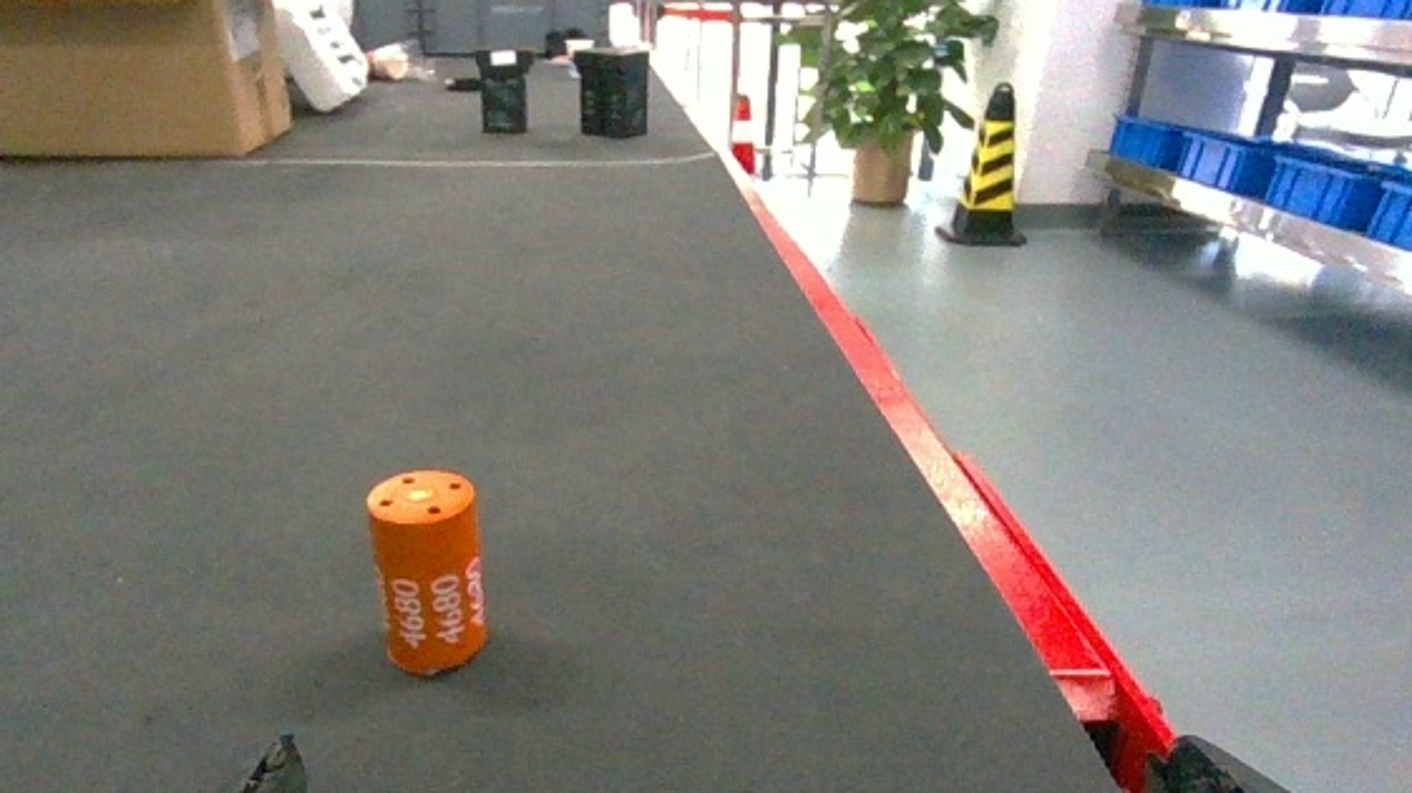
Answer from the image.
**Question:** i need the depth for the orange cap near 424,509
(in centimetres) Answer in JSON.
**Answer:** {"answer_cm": 40.8}

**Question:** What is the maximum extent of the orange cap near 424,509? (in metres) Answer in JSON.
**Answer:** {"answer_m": 0.086}

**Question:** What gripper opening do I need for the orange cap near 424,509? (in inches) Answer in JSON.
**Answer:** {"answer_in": 1.6}

